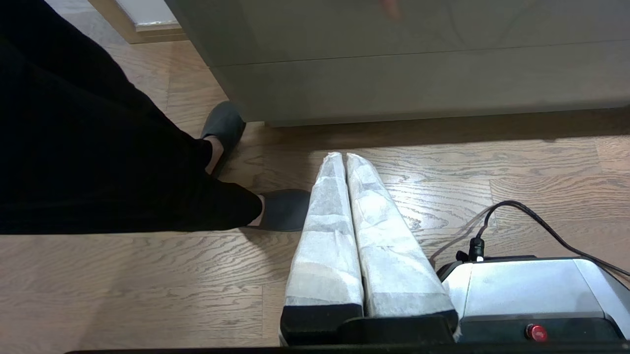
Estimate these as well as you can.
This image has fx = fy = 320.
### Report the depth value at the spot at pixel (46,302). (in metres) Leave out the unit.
0.863

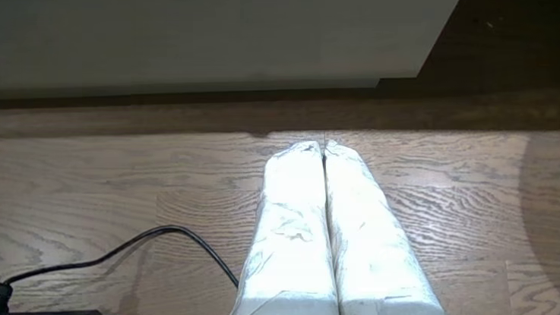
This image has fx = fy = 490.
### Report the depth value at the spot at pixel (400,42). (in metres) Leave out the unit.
0.725

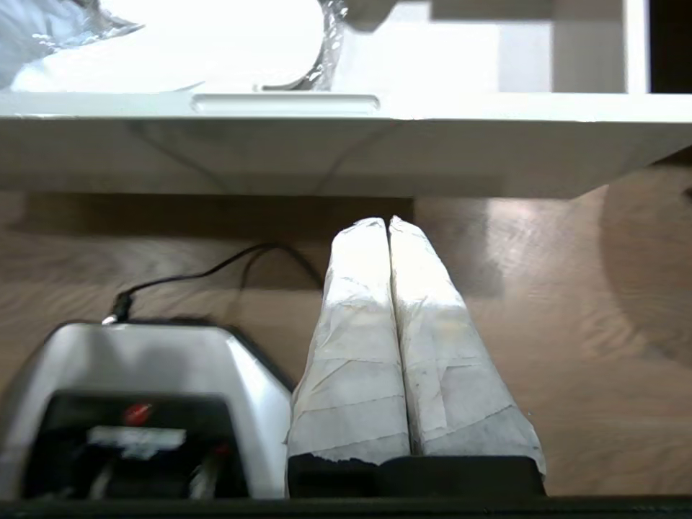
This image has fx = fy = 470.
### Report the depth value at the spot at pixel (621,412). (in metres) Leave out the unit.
0.826

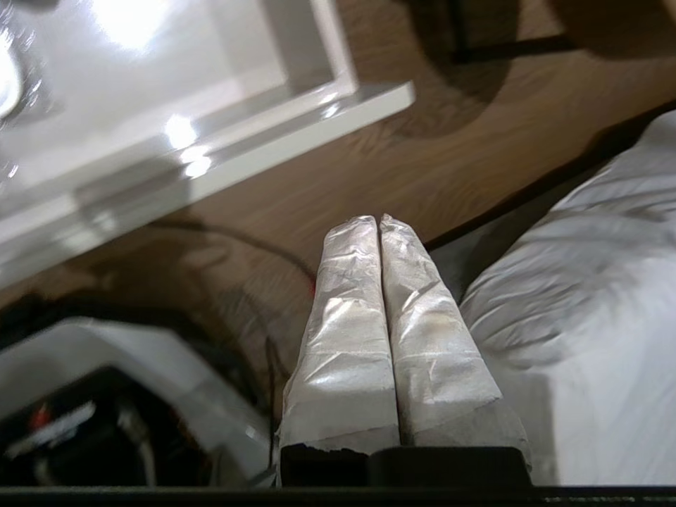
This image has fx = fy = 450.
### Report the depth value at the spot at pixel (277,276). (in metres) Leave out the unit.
1.019

